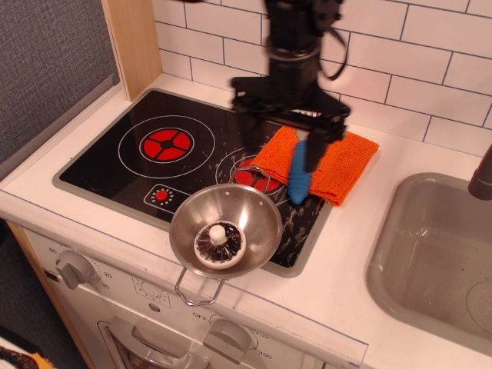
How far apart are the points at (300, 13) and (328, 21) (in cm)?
2.8
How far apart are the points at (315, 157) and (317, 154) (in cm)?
0.3
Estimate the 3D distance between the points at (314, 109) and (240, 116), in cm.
6.6
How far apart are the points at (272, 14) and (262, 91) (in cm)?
7.0
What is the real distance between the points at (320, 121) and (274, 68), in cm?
5.8
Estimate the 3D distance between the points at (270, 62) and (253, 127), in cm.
6.9
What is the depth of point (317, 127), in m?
0.367
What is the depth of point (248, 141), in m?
0.409
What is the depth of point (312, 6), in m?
0.311
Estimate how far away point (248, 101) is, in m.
0.388
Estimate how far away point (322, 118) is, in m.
0.369
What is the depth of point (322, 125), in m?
0.368
